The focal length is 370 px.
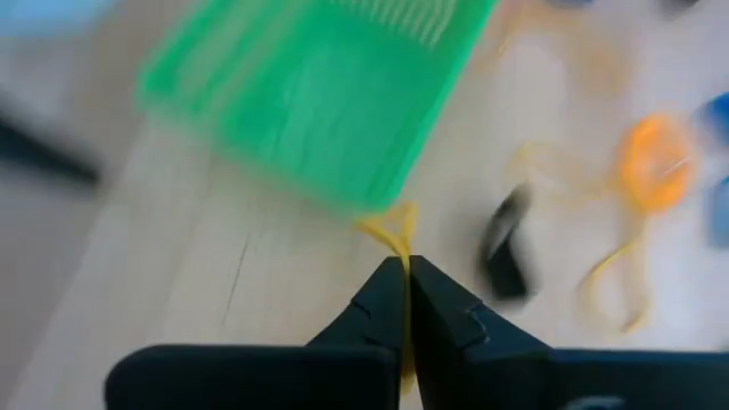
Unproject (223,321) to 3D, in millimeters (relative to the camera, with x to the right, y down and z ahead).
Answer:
(-70, 55, 177)

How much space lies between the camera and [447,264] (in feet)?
0.653

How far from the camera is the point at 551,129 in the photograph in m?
0.233

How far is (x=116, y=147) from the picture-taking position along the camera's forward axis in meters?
0.196

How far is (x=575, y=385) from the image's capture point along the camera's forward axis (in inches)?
1.39

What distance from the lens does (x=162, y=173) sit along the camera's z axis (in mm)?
195

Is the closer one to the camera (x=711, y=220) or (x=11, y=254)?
(x=11, y=254)

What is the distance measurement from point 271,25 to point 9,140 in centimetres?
12.9

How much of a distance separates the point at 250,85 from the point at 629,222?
23.7 cm

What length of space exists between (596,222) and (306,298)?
0.569 feet

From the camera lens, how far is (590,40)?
260 mm

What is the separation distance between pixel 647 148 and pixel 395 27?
0.593ft

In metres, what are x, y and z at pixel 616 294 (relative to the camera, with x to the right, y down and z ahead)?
(0.140, 0.048, 0.206)

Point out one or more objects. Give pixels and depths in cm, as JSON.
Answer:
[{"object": "green basket", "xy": [313, 96], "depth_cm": 21.4}]

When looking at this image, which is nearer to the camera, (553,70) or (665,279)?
(665,279)

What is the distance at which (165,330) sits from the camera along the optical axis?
173mm

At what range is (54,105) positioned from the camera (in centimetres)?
19.9
